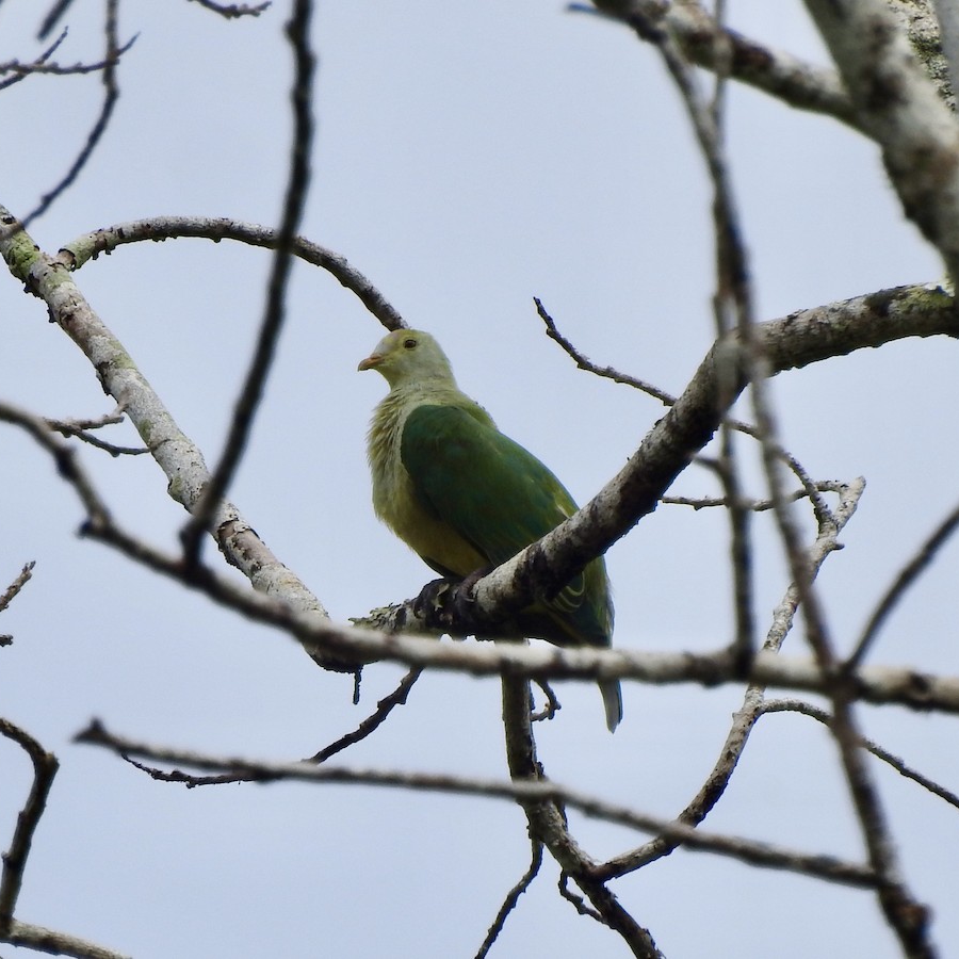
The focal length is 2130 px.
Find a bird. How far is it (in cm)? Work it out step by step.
Pixel: (473, 493)
Edge pixels: (370, 356), (622, 712)
Size in pixels = sqrt((622 - 370)**2 + (712 - 356)**2) = 436 px
True size ~ 21.5 cm
Distance = focal length * true size / size in pixels = 2130 * 21.5 / 436 = 105.0 cm
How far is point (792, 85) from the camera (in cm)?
55.3
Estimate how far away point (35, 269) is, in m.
0.881
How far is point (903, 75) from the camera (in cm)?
52.8
